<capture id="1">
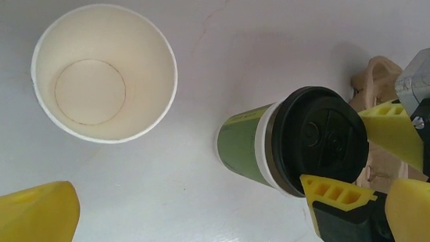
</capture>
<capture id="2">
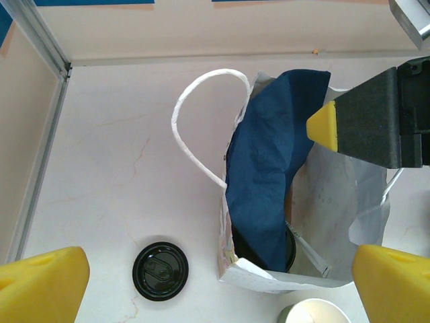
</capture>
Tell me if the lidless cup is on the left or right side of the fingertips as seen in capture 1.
left

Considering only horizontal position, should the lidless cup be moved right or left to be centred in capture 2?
left

